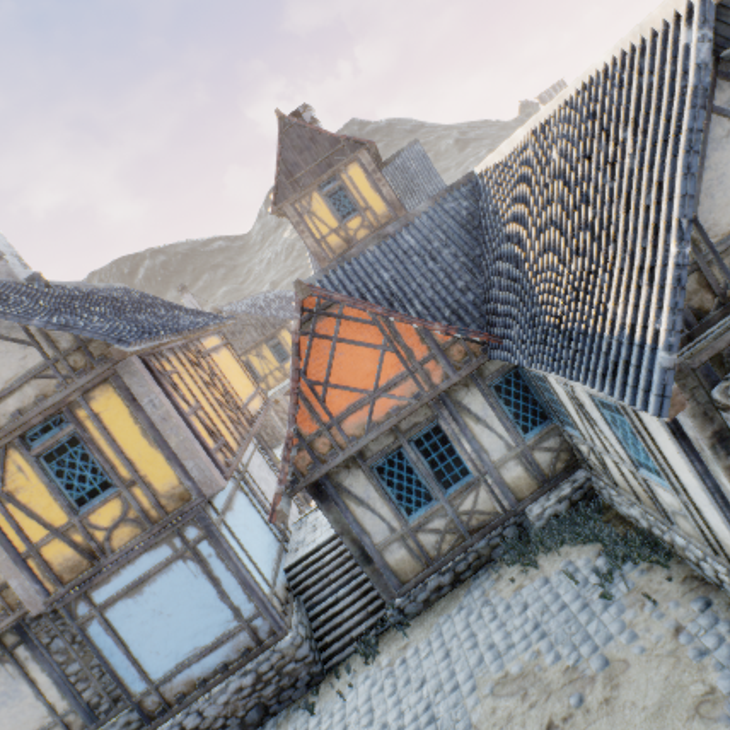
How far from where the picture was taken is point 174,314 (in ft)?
52.4

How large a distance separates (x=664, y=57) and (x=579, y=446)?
6.90 meters

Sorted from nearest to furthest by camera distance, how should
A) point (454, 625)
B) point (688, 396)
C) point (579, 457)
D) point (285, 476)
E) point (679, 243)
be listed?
1. point (679, 243)
2. point (688, 396)
3. point (285, 476)
4. point (454, 625)
5. point (579, 457)

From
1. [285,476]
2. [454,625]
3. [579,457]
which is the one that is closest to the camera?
[285,476]

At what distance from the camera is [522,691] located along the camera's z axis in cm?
788

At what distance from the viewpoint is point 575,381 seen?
6.24 m

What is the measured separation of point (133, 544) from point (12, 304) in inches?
191

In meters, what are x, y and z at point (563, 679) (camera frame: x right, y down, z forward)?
(2.65, 4.07, 7.61)

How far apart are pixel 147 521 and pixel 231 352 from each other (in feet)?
24.7

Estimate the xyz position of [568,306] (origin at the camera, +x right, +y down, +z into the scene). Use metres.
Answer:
(2.57, -0.77, 6.68)

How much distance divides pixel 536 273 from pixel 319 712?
8.35 metres

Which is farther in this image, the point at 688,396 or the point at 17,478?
the point at 17,478

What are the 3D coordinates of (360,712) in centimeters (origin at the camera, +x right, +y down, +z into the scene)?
(-2, 554, 961)

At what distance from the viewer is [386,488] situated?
10654 mm

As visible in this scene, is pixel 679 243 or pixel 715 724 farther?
pixel 715 724

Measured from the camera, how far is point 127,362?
10.3 metres

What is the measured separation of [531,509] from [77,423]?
28.1ft

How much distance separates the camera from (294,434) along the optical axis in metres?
9.23

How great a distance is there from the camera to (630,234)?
17.4 ft

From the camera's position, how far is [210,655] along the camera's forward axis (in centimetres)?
1108

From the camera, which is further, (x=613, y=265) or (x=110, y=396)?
(x=110, y=396)

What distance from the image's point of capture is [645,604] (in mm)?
7732

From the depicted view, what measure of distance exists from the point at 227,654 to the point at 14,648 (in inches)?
191
